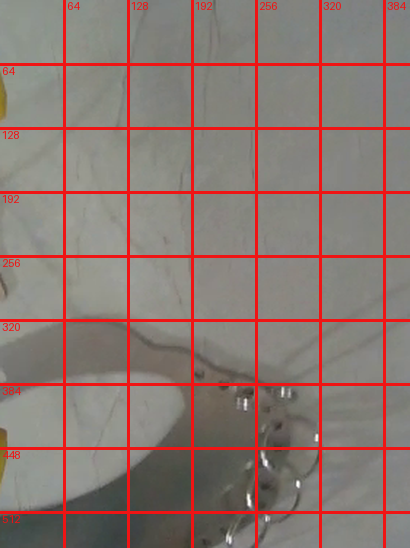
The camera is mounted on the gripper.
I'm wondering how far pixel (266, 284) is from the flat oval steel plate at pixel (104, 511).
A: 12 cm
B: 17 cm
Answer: A
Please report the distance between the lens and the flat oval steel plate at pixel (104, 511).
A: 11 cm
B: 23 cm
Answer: B
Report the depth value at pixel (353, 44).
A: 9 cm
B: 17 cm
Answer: B
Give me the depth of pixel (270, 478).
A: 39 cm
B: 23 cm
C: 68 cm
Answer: B
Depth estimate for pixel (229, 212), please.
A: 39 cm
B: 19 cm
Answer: B
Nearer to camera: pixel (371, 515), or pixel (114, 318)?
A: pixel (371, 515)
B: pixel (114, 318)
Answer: B
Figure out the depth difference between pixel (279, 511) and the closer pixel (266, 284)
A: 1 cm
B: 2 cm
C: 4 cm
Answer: C
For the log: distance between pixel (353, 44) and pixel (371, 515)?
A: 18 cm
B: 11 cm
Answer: A
